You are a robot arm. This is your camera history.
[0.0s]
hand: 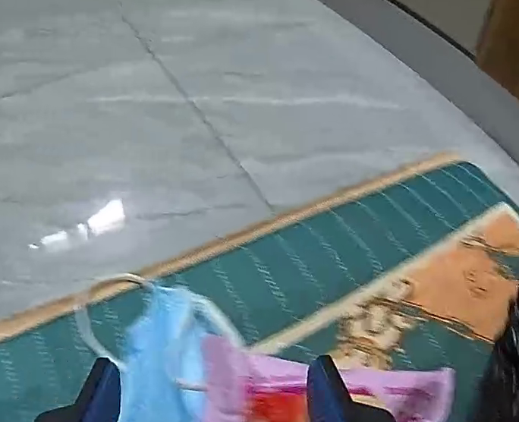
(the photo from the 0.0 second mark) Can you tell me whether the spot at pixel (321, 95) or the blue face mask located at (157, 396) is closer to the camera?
The blue face mask located at (157, 396) is in front.
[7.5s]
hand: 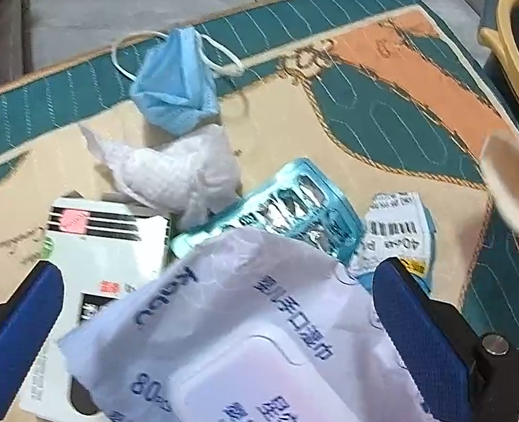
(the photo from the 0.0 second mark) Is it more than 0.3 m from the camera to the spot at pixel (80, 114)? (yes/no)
Yes.
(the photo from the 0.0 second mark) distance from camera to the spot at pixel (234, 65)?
I'd estimate 0.792 m.
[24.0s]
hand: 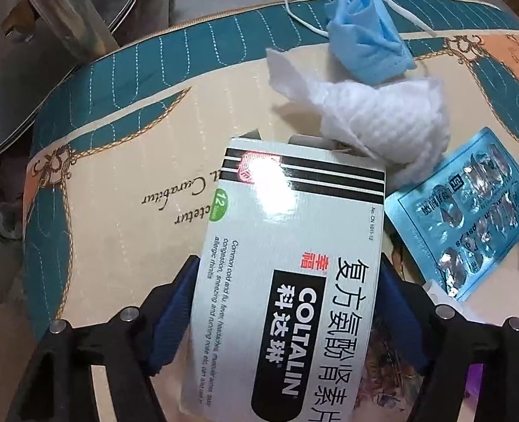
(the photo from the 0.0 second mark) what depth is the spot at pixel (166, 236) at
Close to 0.534 m.
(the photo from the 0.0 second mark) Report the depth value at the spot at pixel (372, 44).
0.904 m.
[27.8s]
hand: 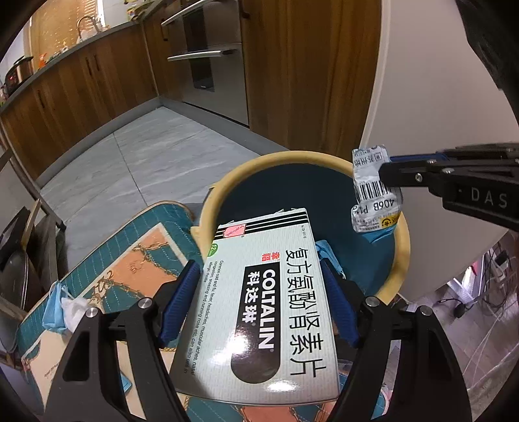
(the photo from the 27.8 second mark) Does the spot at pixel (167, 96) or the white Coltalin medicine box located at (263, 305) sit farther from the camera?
Looks like the spot at pixel (167, 96).
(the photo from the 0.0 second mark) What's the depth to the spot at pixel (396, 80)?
I'd estimate 0.817 m.
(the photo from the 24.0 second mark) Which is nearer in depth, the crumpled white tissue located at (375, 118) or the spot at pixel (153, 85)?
The crumpled white tissue located at (375, 118), I think.
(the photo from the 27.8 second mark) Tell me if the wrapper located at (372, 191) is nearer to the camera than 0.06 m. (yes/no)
No.
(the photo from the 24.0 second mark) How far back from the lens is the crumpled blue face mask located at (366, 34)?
Depth: 0.103 m.
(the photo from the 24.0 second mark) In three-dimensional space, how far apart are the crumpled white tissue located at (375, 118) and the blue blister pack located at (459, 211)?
Just about 0.065 m.
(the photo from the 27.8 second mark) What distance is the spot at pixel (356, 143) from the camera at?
Around 0.399 m.
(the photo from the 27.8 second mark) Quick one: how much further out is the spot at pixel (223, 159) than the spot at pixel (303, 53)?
0.407 m.
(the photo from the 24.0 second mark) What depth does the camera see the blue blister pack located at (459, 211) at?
About 0.106 m from the camera.
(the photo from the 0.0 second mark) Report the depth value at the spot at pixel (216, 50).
Roughly 0.823 m from the viewpoint.
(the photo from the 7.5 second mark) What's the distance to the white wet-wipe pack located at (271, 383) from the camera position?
0.149 m.
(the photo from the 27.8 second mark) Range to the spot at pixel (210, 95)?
I'd estimate 0.727 m.
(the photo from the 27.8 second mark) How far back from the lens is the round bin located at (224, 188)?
Its depth is about 0.258 m.
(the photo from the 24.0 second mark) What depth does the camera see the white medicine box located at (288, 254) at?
Estimated at 0.101 m.
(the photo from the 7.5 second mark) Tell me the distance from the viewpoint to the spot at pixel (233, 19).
About 0.281 m.
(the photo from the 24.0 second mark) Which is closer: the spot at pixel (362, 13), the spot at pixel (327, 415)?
The spot at pixel (327, 415) is in front.
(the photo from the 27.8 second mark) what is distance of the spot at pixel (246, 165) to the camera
Roughly 0.285 m from the viewpoint.
